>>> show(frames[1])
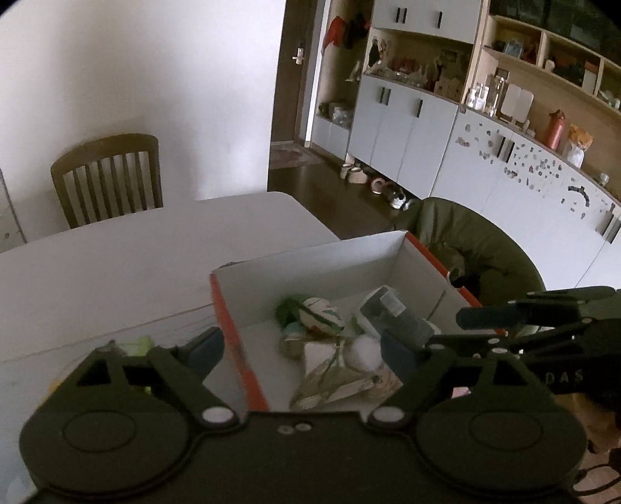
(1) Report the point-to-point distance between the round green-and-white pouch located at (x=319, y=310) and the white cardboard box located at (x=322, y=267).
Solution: About 60 millimetres.
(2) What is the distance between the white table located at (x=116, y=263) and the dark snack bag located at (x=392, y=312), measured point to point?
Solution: About 437 millimetres.
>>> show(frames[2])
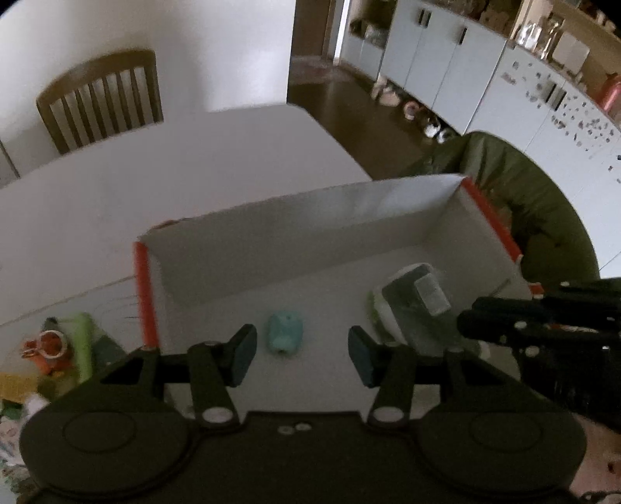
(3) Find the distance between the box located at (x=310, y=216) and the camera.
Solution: About 225 millimetres.
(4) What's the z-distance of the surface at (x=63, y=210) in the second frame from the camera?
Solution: About 287 millimetres.
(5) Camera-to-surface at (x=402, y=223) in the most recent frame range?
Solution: About 273 millimetres.
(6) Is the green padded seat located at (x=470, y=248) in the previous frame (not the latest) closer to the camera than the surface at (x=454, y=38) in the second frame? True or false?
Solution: True.
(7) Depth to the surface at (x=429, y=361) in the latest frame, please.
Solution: About 89 millimetres.
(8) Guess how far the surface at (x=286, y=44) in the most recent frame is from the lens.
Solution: About 942 millimetres.
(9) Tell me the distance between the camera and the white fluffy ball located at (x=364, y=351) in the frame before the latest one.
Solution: About 332 millimetres.
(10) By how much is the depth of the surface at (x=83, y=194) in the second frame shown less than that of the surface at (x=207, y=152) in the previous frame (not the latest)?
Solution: 862 millimetres.
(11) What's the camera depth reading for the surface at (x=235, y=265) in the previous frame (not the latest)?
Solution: About 298 millimetres.
